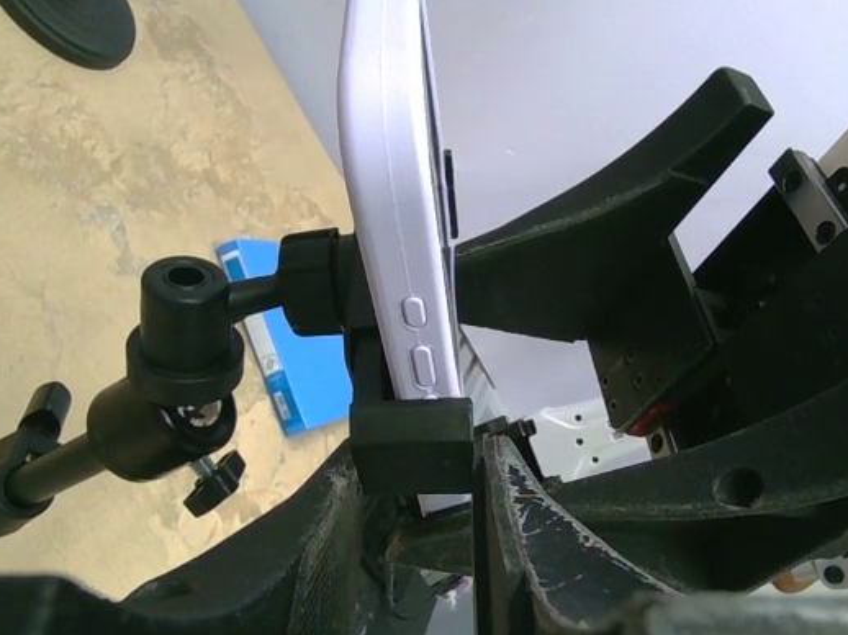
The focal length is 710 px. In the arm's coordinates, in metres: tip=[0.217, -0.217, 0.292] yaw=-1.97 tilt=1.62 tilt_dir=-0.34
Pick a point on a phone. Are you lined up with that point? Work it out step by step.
Phone: pixel (398, 162)
Spot straight below the gripper: left of the picture
Offset right in the picture ≈ -0.060 m, ignoring height (the point only appears right of the landing spot because of the viewpoint)
Offset up in the picture ≈ -0.007 m
Picture right, in the arm's axes = (cos(yaw), sin(yaw)) = (cos(-1.97), sin(-1.97)) = (-0.389, -0.921)
Picture up, in the arm's axes = (-sin(yaw), cos(yaw)) = (0.921, -0.389)
Move = offset right × picture right + offset up × picture up = -0.060 × (-0.389, -0.921) + (-0.007) × (0.921, -0.389) = (0.017, 0.058) m
New position = tip + move = (0.217, -0.217) + (0.017, 0.058) = (0.234, -0.159) m
Length of the move = √(0.017² + 0.058²) = 0.060 m
Lined up (within 0.02 m)? 0.060 ≥ 0.02, so no
